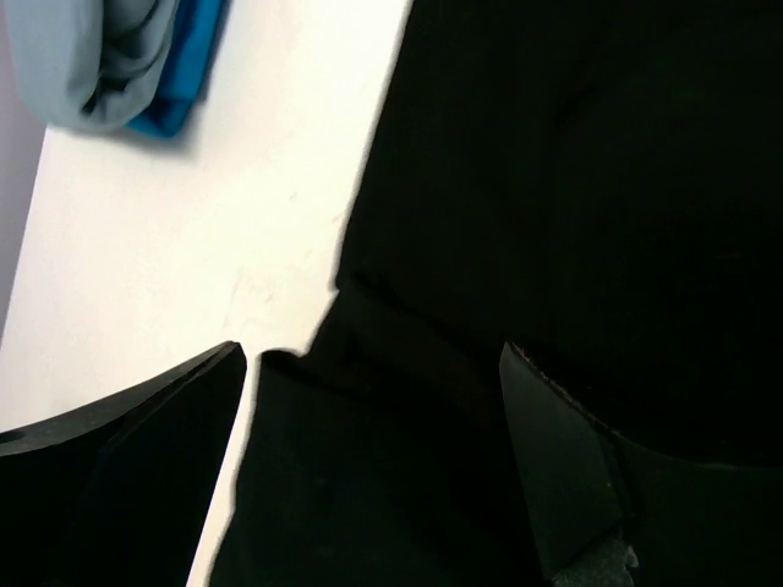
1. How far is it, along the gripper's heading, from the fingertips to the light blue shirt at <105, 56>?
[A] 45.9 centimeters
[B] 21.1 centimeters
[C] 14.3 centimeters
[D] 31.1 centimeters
B
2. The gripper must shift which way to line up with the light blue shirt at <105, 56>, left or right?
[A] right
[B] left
B
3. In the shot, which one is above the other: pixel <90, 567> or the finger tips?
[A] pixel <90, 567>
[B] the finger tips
B
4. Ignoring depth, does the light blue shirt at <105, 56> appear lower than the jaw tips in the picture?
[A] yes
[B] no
B
